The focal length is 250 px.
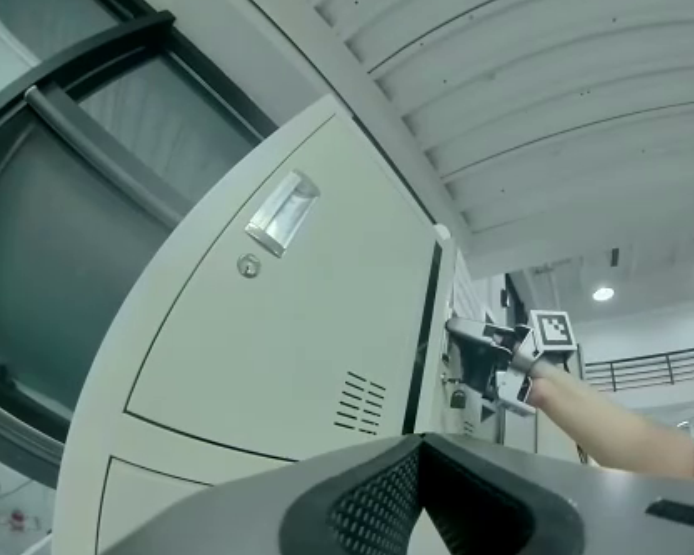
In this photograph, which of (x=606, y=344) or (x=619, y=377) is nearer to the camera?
(x=619, y=377)

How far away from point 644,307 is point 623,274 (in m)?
1.606

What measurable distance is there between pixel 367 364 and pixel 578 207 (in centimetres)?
171.0

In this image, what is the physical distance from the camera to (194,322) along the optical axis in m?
0.183

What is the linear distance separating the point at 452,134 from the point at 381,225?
125.3 cm

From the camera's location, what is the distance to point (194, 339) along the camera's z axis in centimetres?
17.9

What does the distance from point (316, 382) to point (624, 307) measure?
25.492 ft

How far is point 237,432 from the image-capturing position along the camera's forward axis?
17.4 cm

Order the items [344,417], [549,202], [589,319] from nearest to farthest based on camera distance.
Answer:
[344,417] → [549,202] → [589,319]

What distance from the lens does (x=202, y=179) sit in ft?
3.377

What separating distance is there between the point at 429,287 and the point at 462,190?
1353 millimetres

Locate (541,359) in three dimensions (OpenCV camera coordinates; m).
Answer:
(0.257, 0.106, 0.261)

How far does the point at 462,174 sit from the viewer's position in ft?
4.595

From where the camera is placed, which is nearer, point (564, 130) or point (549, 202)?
point (564, 130)

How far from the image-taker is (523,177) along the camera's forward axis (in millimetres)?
1247

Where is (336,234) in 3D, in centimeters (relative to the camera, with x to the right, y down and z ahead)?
(-1.3, -5.2, 30.8)

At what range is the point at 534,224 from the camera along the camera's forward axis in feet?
4.373

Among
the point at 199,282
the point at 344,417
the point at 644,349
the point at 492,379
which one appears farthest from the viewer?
the point at 644,349

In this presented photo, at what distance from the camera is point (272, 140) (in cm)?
27.7

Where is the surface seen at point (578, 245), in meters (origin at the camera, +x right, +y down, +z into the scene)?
(1.353, -0.246, 1.123)

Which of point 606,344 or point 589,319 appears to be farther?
point 589,319

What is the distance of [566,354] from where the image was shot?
0.847 ft

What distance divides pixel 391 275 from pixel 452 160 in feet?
4.413
